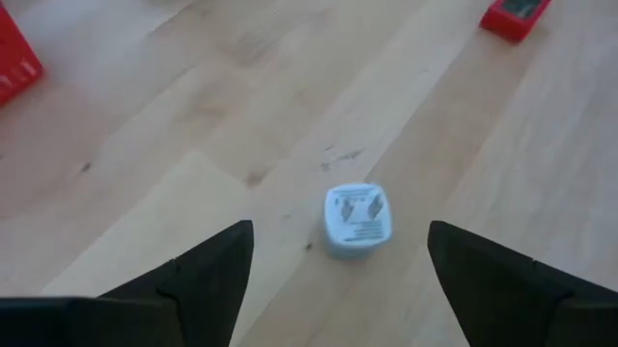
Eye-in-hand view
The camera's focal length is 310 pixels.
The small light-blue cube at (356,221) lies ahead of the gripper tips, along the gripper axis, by 28 millimeters.
